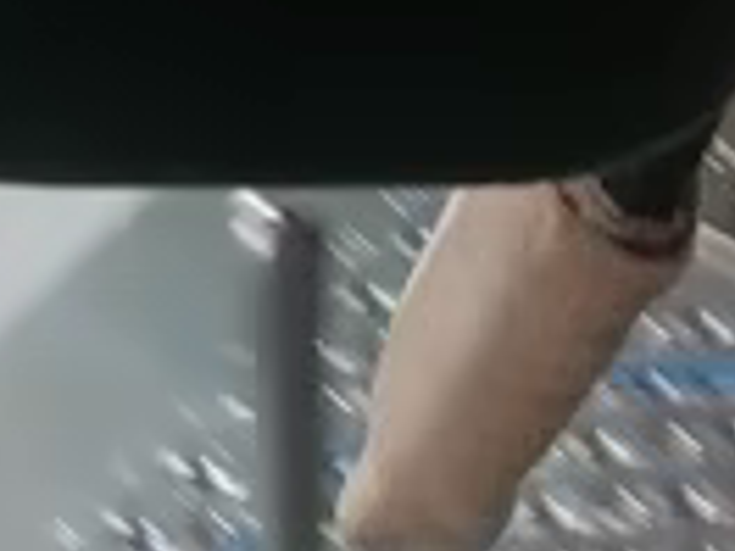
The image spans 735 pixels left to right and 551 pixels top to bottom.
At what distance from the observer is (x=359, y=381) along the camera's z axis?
0.383 m

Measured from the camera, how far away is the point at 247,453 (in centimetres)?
37.0

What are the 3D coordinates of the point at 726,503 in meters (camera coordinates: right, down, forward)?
(0.073, 0.048, 0.368)

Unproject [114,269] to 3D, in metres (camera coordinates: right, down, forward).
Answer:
(-0.060, -0.002, 0.399)

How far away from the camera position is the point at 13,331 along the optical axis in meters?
0.387

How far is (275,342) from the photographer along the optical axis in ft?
0.725

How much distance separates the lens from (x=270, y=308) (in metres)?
0.216

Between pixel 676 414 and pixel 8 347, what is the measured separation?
0.148 meters

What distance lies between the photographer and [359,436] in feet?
1.230

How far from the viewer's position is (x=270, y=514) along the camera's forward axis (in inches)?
10.26

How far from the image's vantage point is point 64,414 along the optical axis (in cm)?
37.4

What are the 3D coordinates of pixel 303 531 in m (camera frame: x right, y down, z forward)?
(-0.010, 0.040, 0.264)

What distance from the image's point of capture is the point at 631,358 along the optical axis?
0.389 meters
